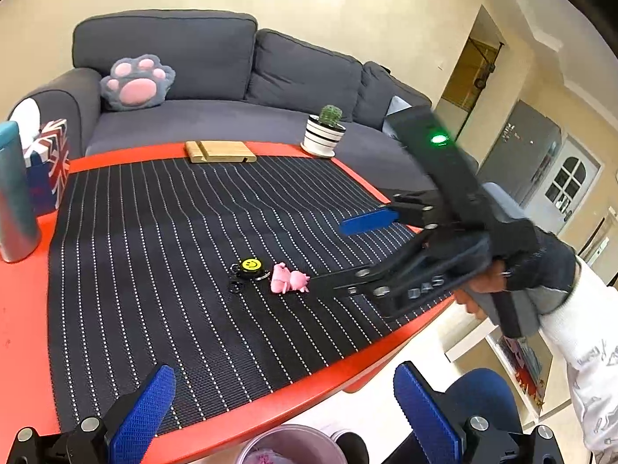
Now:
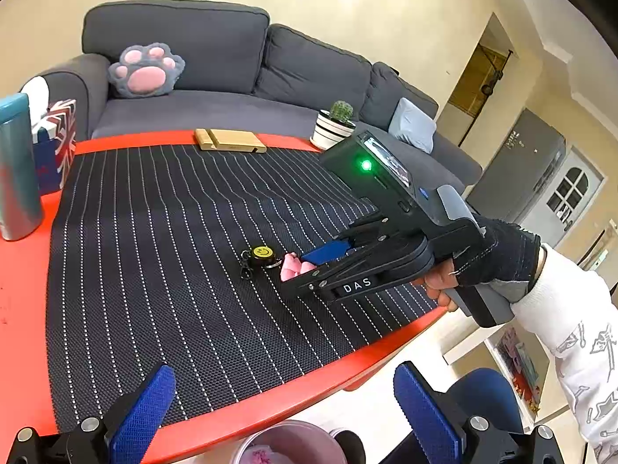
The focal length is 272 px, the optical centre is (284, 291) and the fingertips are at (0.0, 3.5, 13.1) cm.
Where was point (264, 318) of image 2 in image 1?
[253, 330]
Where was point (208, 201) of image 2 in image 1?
[198, 215]
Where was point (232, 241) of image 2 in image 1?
[221, 254]
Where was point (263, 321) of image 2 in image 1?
[252, 332]
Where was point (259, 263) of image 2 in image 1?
[248, 276]
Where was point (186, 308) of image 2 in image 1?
[178, 323]
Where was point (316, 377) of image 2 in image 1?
[305, 385]
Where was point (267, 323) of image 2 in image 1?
[256, 334]
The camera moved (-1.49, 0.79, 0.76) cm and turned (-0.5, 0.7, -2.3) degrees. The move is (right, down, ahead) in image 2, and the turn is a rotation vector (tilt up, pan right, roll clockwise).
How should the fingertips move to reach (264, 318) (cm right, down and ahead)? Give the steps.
Match in image 1: (253, 330)
Lens distortion: small
With the camera's turn undone = (253, 330) rotated by (0.5, -0.7, 2.3) degrees = (248, 326)
Disparity in x = 248 - 264 = -16 px
Pixels from centre = 248 - 284 = -36 px
Depth = (focal length * move right - pixels from centre * move ahead) / disparity = (272 * (-1.49) - (-36) * 0.76) / (-16) = (-405.28 - (-27.36)) / (-16) = -377.92 / (-16) = 23.6 cm
Right of the camera = (x - centre x) * depth / focal length = (264 - 284) * 23.6 / 272 = -1.7 cm
Down from the camera = (y - centre y) * depth / focal length = (318 - 291) * 23.6 / 272 = 2.3 cm
Offset = (right, down, depth) - fingertips = (-1.7, 2.3, 23.6) - (0.0, 3.5, 13.1) = (-1.7, -1.2, 10.5) cm
Between the fingers? no
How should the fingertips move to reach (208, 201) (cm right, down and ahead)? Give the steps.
Match in image 1: (198, 215)
Lens distortion: small
With the camera's turn undone = (198, 215) rotated by (0.5, -0.7, 2.3) degrees = (197, 209)
Disparity in x = 197 - 208 = -11 px
Pixels from centre = 197 - 284 = -87 px
Depth = (focal length * move right - pixels from centre * move ahead) / disparity = (272 * (-1.49) - (-87) * 0.76) / (-11) = (-405.28 - (-66.12)) / (-11) = -339.16 / (-11) = 30.8 cm
Right of the camera: about -9.1 cm
Down from the camera: about -11.0 cm
Offset = (right, down, depth) - fingertips = (-9.1, -11.0, 30.8) - (0.0, 3.5, 13.1) = (-9.1, -14.5, 17.7) cm
Between the fingers? no
